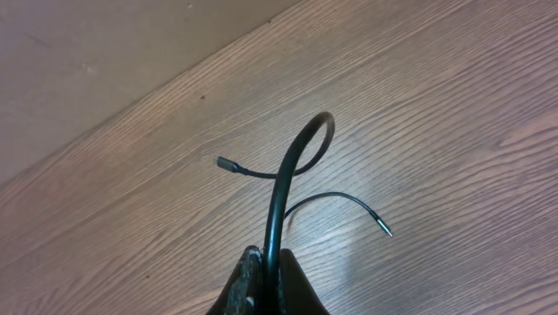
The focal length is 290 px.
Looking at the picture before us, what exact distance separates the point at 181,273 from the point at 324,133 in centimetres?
32.0

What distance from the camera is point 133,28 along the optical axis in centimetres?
42.9

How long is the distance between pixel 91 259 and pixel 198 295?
217mm

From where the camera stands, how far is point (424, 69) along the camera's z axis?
1.458 feet

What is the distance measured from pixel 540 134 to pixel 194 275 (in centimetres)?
53.5

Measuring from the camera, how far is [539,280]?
1.167 feet

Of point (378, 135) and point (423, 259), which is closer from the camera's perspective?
point (423, 259)

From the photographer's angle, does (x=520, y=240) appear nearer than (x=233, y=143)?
Yes

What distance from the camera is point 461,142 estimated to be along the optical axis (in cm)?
41.0

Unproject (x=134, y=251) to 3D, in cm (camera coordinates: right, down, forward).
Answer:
(-24.6, 16.1, 49.2)

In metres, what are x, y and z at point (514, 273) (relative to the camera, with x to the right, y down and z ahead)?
(0.294, 0.144, 0.363)

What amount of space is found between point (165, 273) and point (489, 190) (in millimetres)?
496

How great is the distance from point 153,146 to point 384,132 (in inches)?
15.75

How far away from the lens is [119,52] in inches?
17.87

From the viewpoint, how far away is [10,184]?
0.593 metres

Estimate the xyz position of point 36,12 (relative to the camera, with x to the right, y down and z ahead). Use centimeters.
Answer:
(-30.1, -18.0, 35.3)

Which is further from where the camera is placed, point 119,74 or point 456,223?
point 119,74

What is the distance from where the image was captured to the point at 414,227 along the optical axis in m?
0.400

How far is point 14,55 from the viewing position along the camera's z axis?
38.7cm

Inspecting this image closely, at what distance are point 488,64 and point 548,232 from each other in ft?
0.788

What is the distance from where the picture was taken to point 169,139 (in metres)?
0.524
